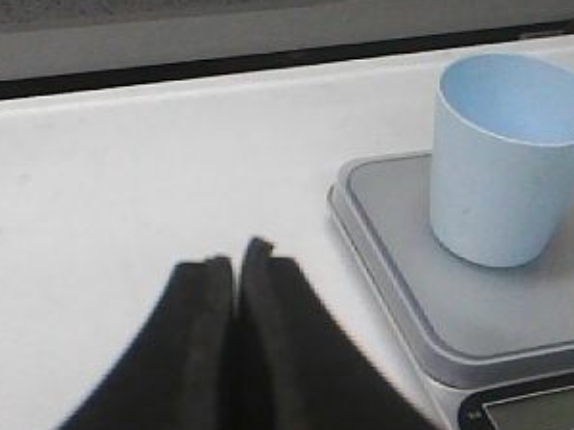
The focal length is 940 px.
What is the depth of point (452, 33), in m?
0.70
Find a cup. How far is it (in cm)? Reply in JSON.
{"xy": [521, 121], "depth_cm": 45.5}
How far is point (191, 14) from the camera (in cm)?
62.4
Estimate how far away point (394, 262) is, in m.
0.45
